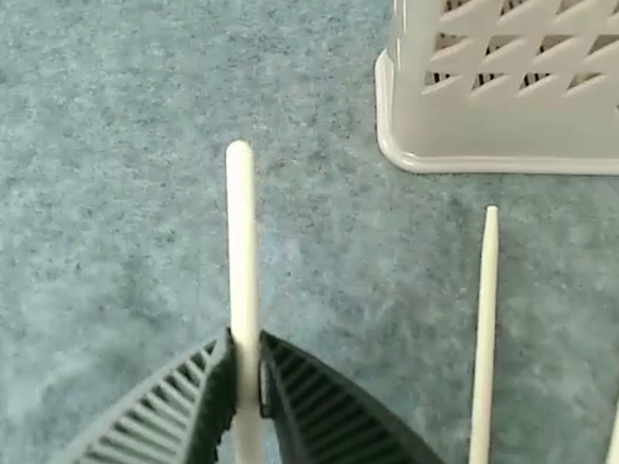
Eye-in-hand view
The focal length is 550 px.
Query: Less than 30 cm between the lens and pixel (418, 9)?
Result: yes
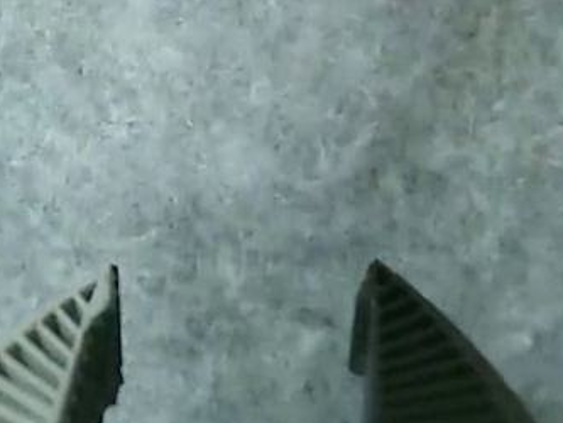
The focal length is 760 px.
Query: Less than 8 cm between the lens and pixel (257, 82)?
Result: no
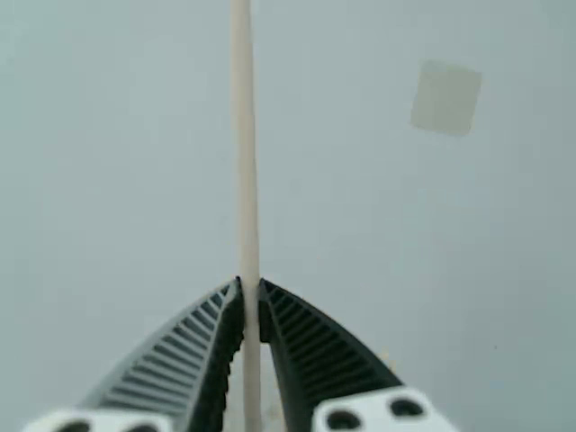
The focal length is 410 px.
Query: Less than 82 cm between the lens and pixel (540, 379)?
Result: yes
